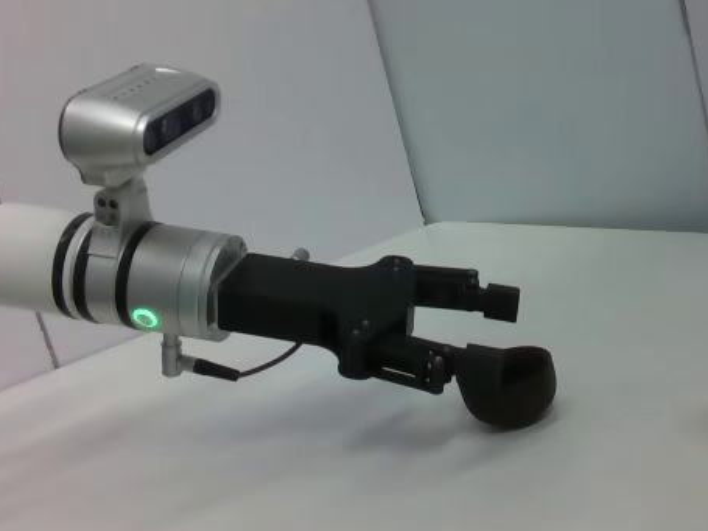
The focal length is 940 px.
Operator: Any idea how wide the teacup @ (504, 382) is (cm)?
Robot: 5.0 centimetres
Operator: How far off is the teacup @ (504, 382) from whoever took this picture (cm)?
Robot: 46.2 centimetres
